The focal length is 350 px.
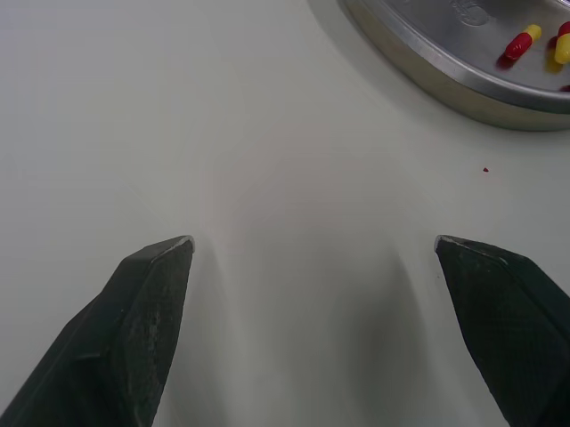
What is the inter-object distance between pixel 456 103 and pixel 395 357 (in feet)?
0.31

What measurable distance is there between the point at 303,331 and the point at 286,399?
19mm

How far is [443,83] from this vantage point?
0.13m

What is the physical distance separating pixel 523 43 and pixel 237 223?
5.68 inches

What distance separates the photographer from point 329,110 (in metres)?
0.14

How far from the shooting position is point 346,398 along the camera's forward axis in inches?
3.96

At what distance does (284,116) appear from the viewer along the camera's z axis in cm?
13.8

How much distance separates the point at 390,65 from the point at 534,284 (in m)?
0.11

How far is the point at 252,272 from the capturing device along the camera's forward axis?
0.373ft

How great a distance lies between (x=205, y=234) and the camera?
0.12 m

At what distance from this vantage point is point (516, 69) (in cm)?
14.9

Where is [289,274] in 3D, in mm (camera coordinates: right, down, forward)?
(0, 20, 114)

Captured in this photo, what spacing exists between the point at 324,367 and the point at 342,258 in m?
0.03

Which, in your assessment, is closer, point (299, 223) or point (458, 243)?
point (458, 243)

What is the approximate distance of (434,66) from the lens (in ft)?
0.41

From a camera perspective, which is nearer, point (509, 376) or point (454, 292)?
point (509, 376)

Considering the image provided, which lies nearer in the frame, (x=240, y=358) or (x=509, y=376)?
(x=509, y=376)

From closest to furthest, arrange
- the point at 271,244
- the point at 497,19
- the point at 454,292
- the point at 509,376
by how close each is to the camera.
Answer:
the point at 509,376, the point at 454,292, the point at 271,244, the point at 497,19

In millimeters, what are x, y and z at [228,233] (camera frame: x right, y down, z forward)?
(-20, 7, 118)

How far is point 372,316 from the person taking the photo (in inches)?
4.32

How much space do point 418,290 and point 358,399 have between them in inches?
1.50

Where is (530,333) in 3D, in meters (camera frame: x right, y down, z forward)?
(0.044, 0.022, 0.063)

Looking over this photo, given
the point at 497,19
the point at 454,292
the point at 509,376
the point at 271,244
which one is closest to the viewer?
the point at 509,376
